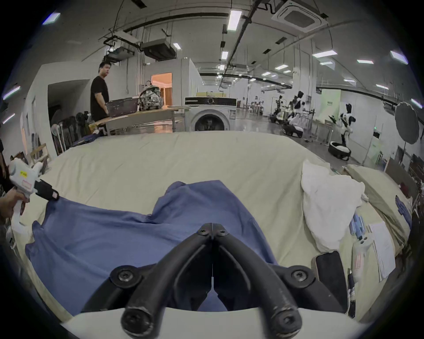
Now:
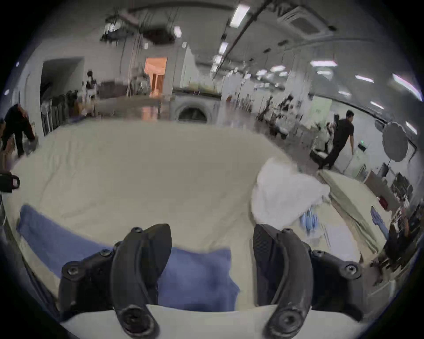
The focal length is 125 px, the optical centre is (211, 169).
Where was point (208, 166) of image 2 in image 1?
[248, 180]
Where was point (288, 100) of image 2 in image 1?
[299, 97]
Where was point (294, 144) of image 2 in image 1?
[311, 141]
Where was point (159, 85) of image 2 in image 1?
[168, 99]
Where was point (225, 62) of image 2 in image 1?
[228, 68]
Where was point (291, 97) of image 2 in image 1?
[301, 94]
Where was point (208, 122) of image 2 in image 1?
[226, 129]
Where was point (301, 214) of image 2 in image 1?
[351, 219]
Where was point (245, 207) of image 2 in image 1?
[301, 224]
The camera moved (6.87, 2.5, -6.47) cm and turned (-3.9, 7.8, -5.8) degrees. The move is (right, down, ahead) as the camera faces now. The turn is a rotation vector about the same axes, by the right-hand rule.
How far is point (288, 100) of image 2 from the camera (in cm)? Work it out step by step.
Same point in image 1: (299, 97)
Lens distortion: too large to triangulate
Depth by eye ~ 322.3 cm
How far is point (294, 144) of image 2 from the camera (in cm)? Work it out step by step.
Same point in image 1: (311, 141)
Lens distortion: too large to triangulate
Depth by eye ~ 372.7 cm
